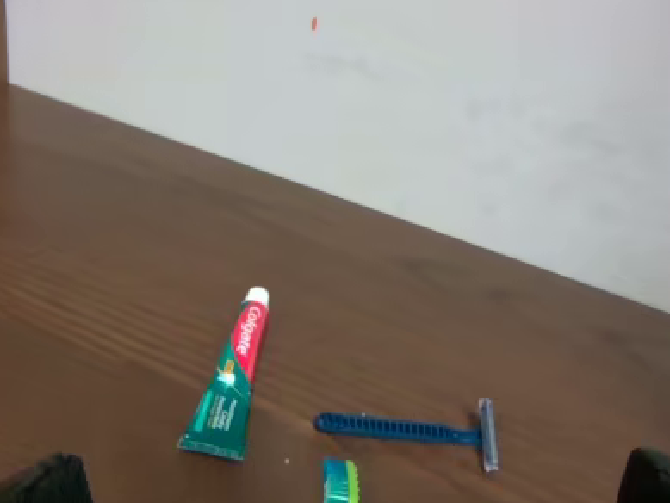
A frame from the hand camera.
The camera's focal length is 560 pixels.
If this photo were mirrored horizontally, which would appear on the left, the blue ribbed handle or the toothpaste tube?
The blue ribbed handle.
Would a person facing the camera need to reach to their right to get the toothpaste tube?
Yes.
